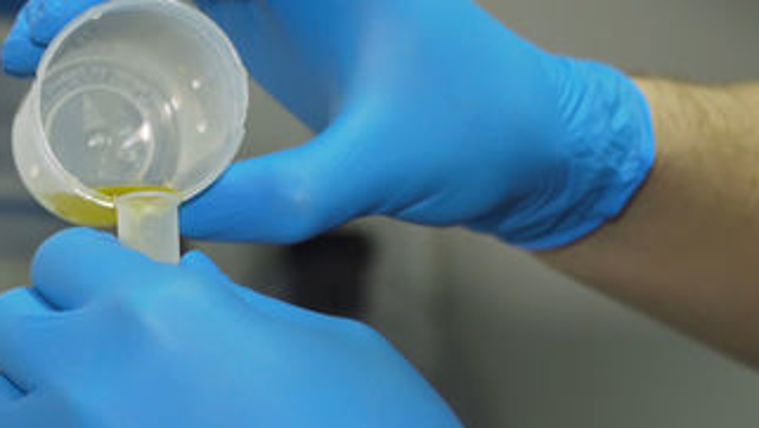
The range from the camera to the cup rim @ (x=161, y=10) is 30.7 centimetres.
